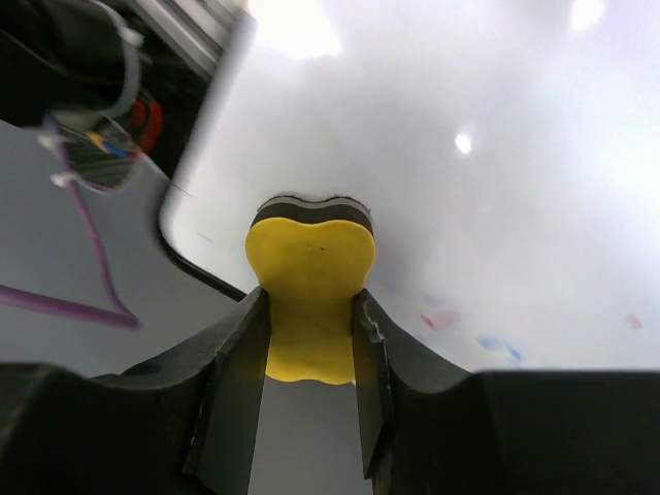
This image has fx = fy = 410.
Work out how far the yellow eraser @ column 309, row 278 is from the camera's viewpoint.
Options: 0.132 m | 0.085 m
0.132 m
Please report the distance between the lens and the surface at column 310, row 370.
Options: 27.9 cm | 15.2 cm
15.2 cm
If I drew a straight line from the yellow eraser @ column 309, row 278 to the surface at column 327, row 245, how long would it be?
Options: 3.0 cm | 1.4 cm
1.4 cm
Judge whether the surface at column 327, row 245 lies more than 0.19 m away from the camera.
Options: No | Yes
No
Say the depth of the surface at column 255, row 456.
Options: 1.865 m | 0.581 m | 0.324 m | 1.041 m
0.324 m
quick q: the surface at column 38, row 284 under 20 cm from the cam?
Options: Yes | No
No
